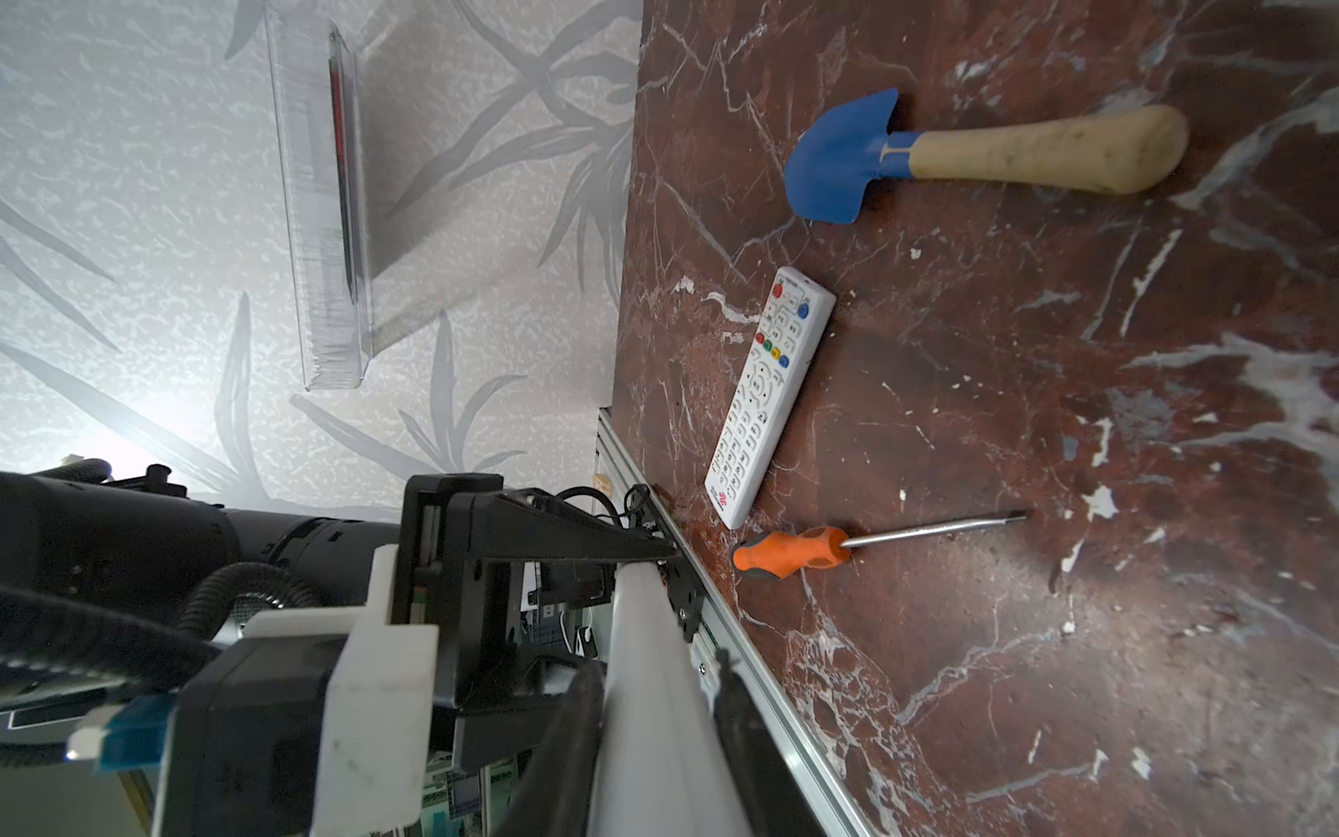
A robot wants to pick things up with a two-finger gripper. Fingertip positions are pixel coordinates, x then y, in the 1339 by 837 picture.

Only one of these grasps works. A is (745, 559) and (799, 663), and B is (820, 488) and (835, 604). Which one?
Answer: B

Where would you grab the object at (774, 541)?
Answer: [[819, 506], [842, 585]]

